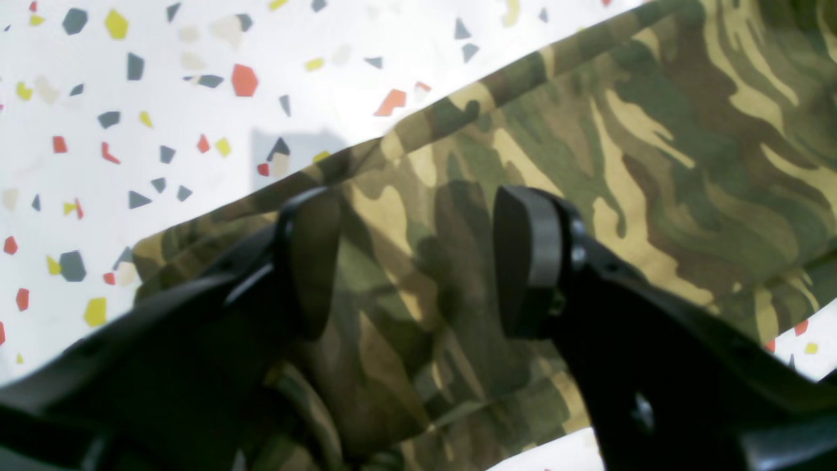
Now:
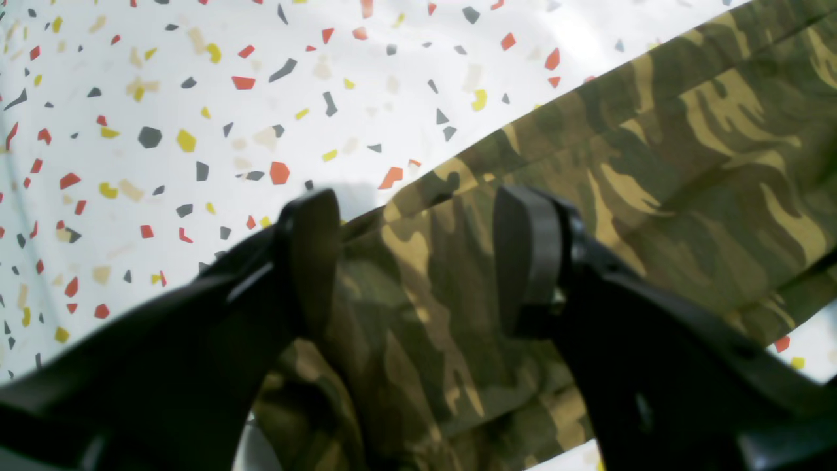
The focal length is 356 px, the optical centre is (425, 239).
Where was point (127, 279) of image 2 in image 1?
[35, 206]
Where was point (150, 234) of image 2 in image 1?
[64, 148]
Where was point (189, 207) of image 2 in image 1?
[116, 115]
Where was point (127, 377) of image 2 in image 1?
on the gripper
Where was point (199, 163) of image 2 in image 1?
[131, 56]
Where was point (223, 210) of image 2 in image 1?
[164, 123]
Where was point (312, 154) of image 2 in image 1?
[290, 59]
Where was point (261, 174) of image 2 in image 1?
[219, 79]
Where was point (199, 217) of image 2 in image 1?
[130, 130]
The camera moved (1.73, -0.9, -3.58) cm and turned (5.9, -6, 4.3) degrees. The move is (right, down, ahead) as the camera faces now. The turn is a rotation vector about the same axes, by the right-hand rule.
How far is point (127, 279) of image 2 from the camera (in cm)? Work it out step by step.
Same point in image 1: (35, 206)
Lens distortion: too large to triangulate
Depth ≈ 21.0 cm
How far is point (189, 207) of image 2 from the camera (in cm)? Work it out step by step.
Same point in image 1: (116, 115)
Lens distortion: small
With the camera's turn undone = (116, 115) rotated by (-5.9, 6, -4.3) degrees = (177, 182)
Disparity in y = 182 − 207 = -25 px
Pixels from centre = 182 − 239 = -57 px
Depth = (focal length × move down − pixels from centre × move ahead) / disparity = (356 × (-0.9) − (-57) × (-3.58)) / (-25) = (-320.4 − 204.06) / (-25) = -524.46 / (-25) = 21.0 cm
